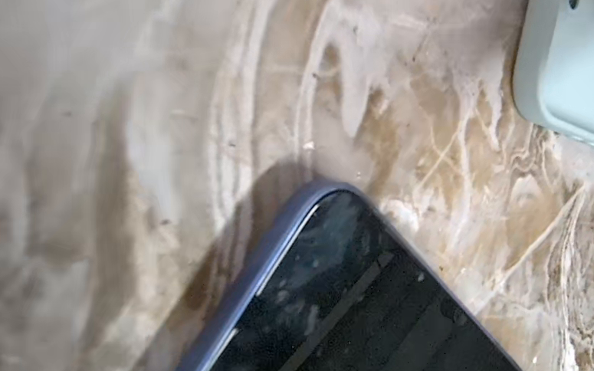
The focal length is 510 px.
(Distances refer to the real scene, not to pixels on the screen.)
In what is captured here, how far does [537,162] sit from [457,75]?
0.169ft

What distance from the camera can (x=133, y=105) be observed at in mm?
99

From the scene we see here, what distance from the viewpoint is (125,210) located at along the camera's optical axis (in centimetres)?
10.0

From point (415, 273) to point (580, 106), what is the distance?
10.4 cm

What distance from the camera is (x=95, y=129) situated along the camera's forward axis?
3.77 inches

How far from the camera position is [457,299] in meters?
0.143

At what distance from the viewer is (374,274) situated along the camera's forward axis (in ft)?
0.408

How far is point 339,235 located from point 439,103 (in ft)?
0.170

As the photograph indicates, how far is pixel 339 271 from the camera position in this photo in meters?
0.118

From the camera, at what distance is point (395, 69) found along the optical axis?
0.432ft

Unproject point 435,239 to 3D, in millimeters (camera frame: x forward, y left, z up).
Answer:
(149, -41, -15)

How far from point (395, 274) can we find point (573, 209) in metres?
0.103

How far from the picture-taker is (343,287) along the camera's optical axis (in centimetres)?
12.0

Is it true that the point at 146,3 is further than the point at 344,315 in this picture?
No

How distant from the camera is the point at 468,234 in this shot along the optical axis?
0.513 ft

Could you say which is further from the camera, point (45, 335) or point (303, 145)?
point (303, 145)

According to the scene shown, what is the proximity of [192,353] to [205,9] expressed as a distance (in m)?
0.063

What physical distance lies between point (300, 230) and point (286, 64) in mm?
34

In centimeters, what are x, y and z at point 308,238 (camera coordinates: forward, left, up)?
(11.2, -0.3, -1.1)

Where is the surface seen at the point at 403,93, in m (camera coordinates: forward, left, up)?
(0.134, -0.029, 0.023)

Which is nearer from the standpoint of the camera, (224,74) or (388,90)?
(224,74)
